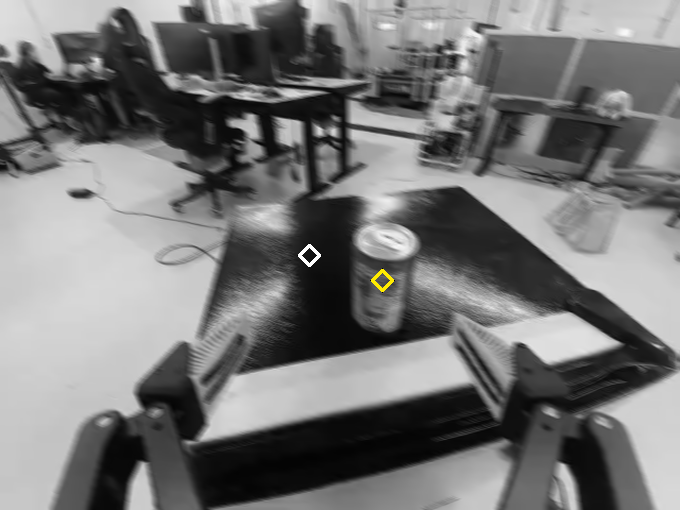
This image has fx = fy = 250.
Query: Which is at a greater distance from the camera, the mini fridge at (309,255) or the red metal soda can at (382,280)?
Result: That would be the mini fridge.
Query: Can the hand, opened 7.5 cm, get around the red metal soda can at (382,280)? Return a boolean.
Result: true
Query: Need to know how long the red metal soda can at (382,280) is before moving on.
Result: close to 11.1 cm
